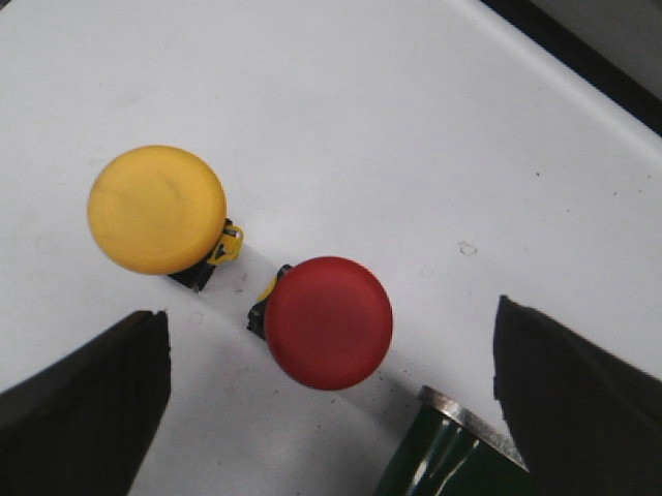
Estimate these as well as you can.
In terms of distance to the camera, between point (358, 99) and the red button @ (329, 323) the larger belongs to point (358, 99).
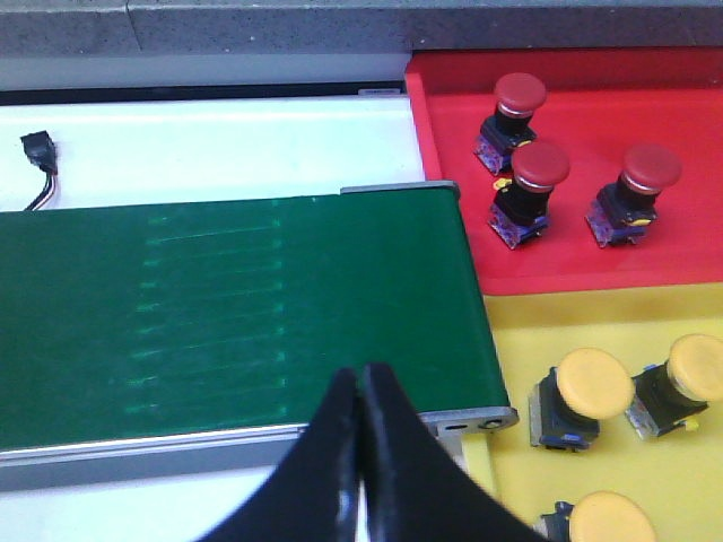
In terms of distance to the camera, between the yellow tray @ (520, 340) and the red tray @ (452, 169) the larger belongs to the red tray.
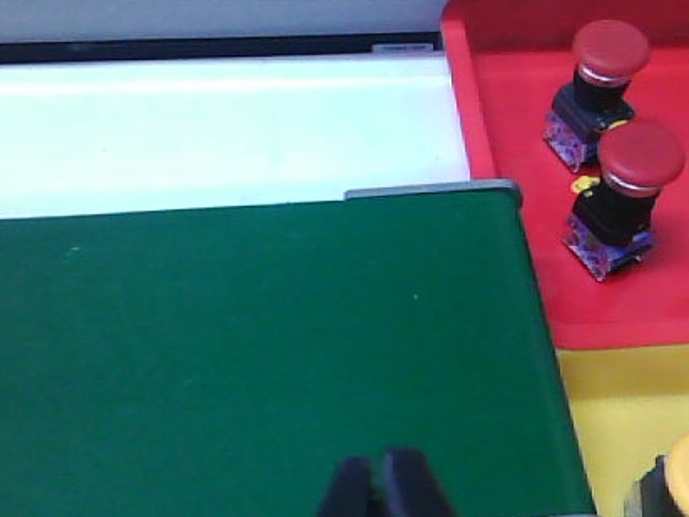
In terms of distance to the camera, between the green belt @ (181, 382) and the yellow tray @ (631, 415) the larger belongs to the yellow tray.
